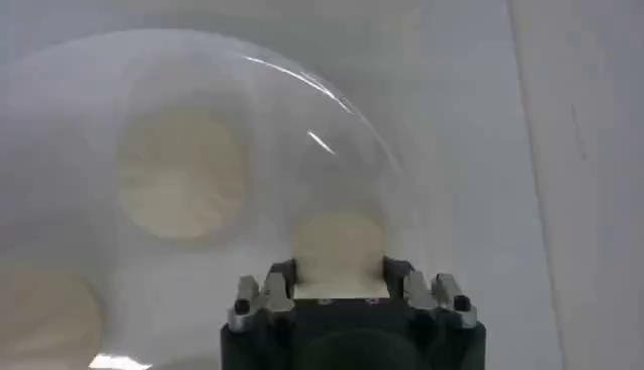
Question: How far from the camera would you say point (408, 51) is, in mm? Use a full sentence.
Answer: The distance between the lens and point (408, 51) is 280 mm.

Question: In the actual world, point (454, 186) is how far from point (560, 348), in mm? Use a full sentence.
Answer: A straight line from point (454, 186) to point (560, 348) would be 178 mm long.

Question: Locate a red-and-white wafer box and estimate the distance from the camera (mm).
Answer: I can't answer that: there isn't a red-and-white wafer box in the photo.

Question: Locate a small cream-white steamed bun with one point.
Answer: (339, 249)

